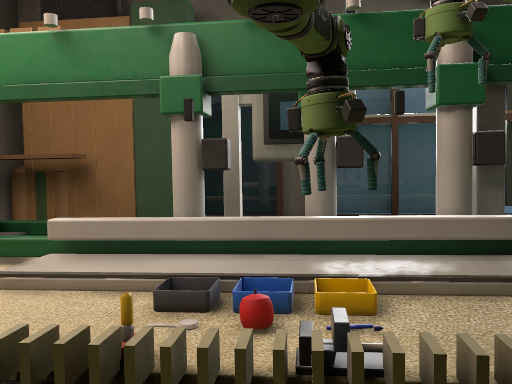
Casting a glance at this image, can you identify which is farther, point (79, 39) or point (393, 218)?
point (79, 39)

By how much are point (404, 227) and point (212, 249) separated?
2.022 ft

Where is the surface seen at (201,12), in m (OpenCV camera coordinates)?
(-0.444, -1.461, 3.683)

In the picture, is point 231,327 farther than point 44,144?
No

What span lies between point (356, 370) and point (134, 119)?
322.6 cm

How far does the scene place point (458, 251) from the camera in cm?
142.2

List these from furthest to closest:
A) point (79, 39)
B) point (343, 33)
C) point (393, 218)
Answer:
point (79, 39) → point (393, 218) → point (343, 33)

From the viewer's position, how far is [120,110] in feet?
11.62

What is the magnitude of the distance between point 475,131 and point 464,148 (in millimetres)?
173

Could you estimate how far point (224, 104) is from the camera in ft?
8.76

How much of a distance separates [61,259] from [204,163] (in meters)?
0.58

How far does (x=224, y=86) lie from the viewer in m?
1.66

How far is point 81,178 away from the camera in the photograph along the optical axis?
3605 mm

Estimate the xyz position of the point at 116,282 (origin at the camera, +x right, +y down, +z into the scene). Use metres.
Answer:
(-0.366, 0.237, 1.187)

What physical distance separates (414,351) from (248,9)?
62.7 cm

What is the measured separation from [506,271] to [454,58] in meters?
0.75

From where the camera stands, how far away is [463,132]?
154.7 centimetres

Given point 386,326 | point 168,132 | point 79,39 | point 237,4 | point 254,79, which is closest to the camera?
point 237,4

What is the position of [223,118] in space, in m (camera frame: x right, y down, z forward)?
(-0.192, -0.435, 2.676)

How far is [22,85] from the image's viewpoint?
1.75m

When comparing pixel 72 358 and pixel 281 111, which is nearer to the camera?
pixel 72 358

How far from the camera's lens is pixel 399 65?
5.367ft

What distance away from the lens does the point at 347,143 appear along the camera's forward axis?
1670 millimetres
